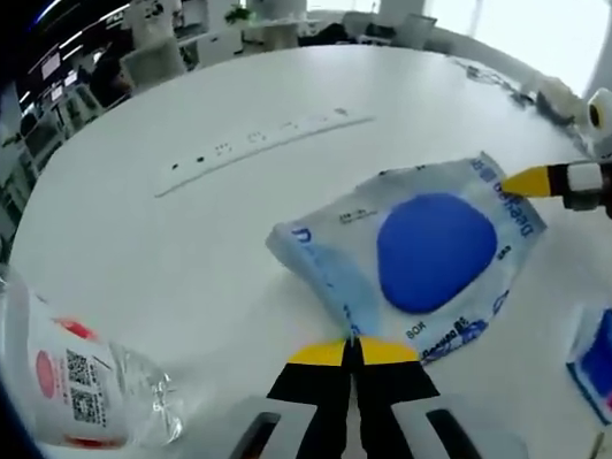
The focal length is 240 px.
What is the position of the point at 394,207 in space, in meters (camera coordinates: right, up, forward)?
(0.062, 0.016, 0.166)

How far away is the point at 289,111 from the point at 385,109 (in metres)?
0.147

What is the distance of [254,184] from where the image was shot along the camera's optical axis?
224 mm

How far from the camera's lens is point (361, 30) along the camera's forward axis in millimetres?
1803

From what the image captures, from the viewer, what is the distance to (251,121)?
1.010 ft

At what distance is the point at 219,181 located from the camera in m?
0.231

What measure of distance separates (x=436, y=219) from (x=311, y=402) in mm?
148

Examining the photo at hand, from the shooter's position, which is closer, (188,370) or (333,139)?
(188,370)

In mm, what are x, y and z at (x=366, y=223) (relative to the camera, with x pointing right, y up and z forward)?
(39, 4, 156)

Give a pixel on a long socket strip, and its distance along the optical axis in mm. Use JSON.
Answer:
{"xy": [265, 140], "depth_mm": 273}

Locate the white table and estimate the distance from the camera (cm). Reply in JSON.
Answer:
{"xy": [160, 251], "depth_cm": 18.1}

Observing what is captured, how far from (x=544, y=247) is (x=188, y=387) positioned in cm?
33.9

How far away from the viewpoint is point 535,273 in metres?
0.148

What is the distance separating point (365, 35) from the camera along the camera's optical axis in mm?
1753

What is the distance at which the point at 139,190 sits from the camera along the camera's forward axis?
234 mm

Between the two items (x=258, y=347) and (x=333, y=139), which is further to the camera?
(x=333, y=139)

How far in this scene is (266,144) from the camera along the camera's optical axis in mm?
268

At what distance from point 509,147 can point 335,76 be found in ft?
1.204
